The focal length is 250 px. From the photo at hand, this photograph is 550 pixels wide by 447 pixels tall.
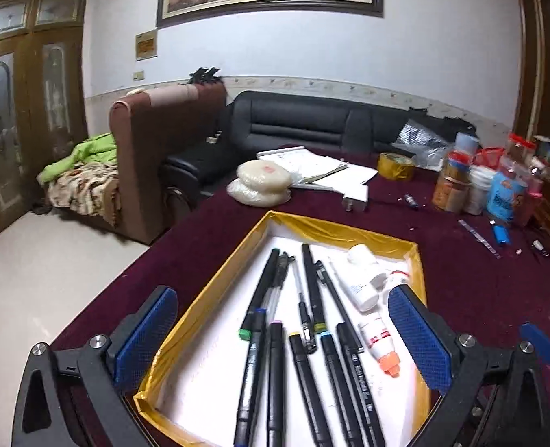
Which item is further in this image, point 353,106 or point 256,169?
point 353,106

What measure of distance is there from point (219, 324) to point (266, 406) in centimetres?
10.3

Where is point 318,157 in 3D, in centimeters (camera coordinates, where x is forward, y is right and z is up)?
(70.0, 12.5, 19.1)

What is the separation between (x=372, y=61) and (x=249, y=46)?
906 millimetres

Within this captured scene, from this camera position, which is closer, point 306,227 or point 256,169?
point 306,227

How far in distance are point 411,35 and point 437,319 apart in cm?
190.3

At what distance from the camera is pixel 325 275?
0.31 metres

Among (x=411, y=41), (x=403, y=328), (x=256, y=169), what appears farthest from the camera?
(x=411, y=41)

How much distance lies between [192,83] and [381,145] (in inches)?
52.56

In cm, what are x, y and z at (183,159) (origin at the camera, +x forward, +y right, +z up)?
(127.8, -50.1, 34.6)

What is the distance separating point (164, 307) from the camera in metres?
0.10

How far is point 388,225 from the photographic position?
429 millimetres

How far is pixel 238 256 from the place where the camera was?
30.2 cm

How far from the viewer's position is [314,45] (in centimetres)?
141.5

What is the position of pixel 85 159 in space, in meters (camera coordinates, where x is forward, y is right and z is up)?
(1.561, -1.540, 0.498)

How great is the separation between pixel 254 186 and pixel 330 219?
149 millimetres

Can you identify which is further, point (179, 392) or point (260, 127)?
point (260, 127)

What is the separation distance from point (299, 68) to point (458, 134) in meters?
1.36

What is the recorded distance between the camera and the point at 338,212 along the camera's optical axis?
46.0cm

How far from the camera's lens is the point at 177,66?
1735 mm

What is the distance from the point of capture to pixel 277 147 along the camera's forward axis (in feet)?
4.99

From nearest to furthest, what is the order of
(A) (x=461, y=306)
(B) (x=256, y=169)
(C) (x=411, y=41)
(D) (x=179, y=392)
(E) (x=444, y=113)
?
(D) (x=179, y=392), (A) (x=461, y=306), (B) (x=256, y=169), (C) (x=411, y=41), (E) (x=444, y=113)

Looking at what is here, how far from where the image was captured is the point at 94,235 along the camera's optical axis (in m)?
1.45
